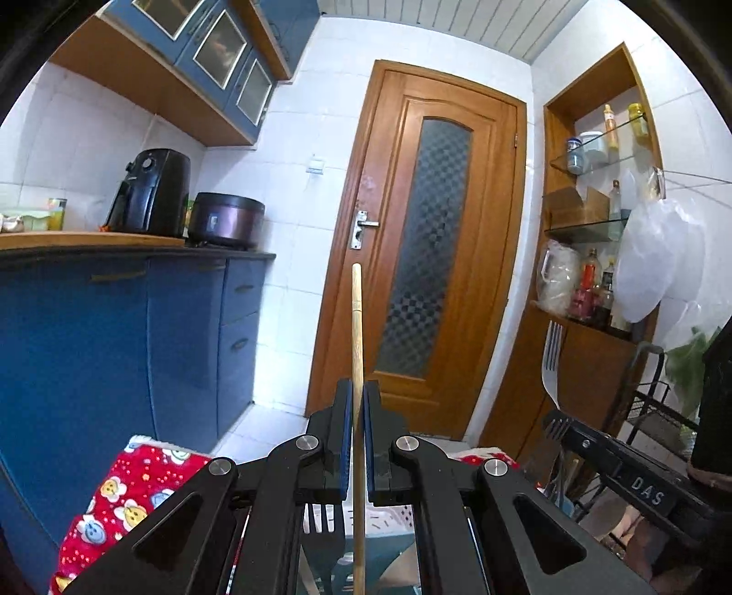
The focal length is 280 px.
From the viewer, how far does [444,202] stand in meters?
1.205

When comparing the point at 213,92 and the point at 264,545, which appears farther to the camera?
the point at 213,92

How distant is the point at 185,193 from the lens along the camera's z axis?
2.415 feet

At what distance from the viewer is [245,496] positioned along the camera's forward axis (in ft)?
0.206

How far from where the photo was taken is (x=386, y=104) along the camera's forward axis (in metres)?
1.112

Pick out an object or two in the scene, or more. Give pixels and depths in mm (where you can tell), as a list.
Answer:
- black fork (325, 544): 102 mm
- air fryer (149, 192): 584 mm
- wooden door (430, 256): 1251 mm
- light utensil basket (389, 524): 236 mm
- wooden chopstick (357, 330)

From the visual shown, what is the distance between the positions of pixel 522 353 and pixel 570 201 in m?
0.679

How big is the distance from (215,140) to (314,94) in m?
0.549

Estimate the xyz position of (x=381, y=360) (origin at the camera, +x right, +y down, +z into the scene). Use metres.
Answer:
(0.101, 0.223, 1.341)

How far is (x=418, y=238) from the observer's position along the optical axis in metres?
1.237

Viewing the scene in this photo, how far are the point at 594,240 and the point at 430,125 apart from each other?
0.926 meters

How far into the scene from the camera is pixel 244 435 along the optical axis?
3.651 feet

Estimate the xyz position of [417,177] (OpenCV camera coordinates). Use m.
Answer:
(0.261, -0.631, 1.185)

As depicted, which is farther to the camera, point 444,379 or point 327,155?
point 444,379

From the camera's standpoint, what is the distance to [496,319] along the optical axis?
127.2 cm

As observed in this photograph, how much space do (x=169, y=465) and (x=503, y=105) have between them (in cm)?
185.1

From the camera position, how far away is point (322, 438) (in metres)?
0.085
